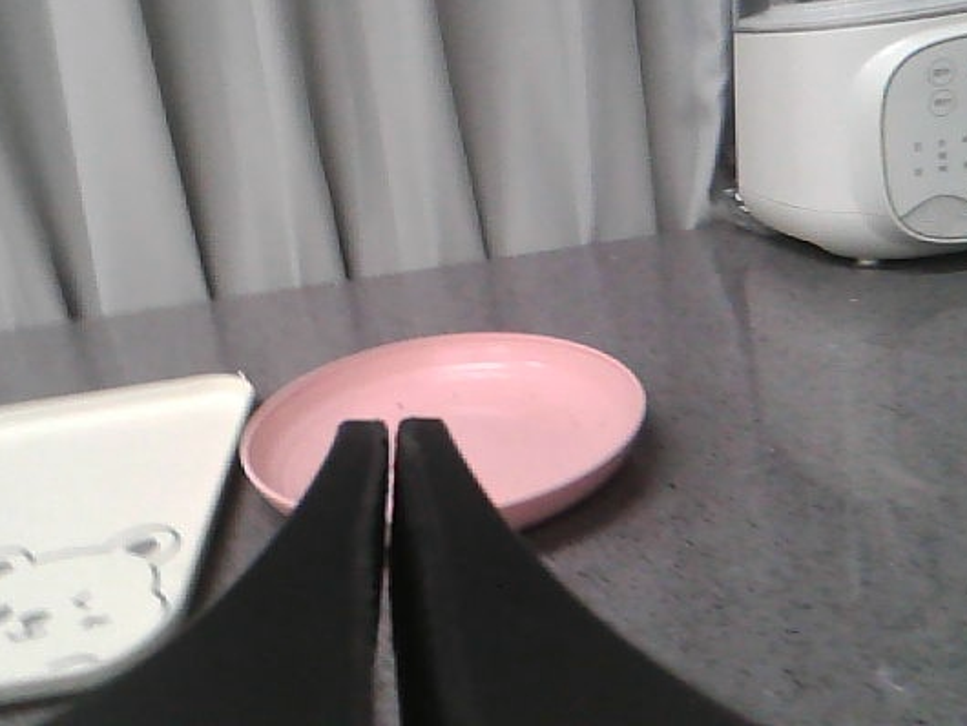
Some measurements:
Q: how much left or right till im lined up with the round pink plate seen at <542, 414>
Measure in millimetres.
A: My estimate is 83 millimetres right.
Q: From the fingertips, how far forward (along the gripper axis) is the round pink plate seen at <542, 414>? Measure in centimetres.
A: About 31.7 centimetres.
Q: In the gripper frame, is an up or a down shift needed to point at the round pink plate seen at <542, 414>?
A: The gripper should go down.
